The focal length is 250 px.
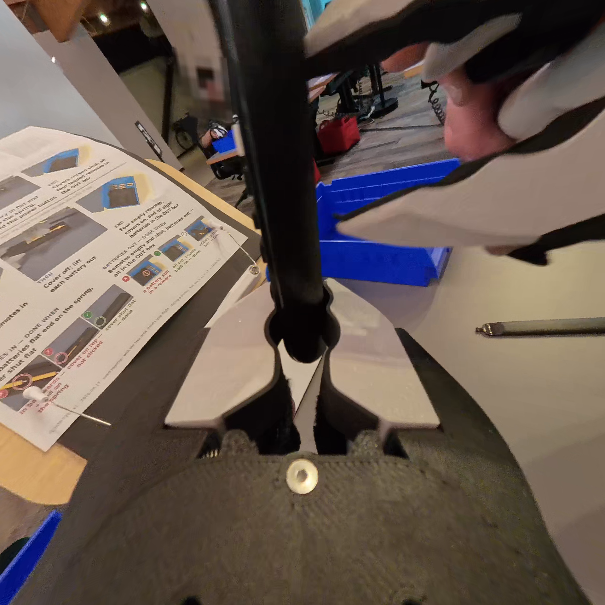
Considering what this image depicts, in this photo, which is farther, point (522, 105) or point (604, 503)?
point (604, 503)

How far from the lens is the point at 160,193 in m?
0.319

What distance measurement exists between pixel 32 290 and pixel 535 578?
35.9cm

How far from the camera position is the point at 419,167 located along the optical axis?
0.458m

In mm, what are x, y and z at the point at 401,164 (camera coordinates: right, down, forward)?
(886, -1231, 2261)

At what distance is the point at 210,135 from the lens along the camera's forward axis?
243.8 centimetres

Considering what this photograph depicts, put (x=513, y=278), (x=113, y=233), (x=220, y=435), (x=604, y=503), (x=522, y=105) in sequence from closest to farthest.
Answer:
(x=220, y=435)
(x=522, y=105)
(x=604, y=503)
(x=113, y=233)
(x=513, y=278)

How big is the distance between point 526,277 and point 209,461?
0.445 m

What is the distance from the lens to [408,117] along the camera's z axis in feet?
9.576

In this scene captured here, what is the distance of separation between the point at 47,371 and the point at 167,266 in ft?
0.458

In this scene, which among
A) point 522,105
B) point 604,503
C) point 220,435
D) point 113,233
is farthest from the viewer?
point 113,233

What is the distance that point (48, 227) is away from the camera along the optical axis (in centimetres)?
26.8

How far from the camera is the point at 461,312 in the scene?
35.2 centimetres

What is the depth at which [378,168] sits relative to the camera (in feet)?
7.929

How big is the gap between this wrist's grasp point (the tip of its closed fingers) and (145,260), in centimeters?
22.4

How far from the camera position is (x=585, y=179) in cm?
6.3

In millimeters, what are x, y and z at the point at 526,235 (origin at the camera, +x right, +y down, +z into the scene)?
(61, -18, 69)

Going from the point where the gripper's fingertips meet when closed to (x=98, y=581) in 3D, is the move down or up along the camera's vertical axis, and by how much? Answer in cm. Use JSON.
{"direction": "down", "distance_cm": 5.2}

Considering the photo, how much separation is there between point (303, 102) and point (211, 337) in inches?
2.89

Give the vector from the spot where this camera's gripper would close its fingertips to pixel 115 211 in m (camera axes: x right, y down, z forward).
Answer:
(-0.216, -0.094, 0.149)

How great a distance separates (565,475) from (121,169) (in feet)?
1.851

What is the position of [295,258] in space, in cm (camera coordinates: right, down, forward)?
(-0.2, -1.4, 8.2)

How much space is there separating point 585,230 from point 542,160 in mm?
23

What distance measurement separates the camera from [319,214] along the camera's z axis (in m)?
0.598

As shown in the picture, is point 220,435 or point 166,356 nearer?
point 220,435

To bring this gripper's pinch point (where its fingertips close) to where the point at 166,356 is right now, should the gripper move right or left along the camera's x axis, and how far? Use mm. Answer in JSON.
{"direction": "left", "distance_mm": 136}

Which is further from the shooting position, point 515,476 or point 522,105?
point 522,105
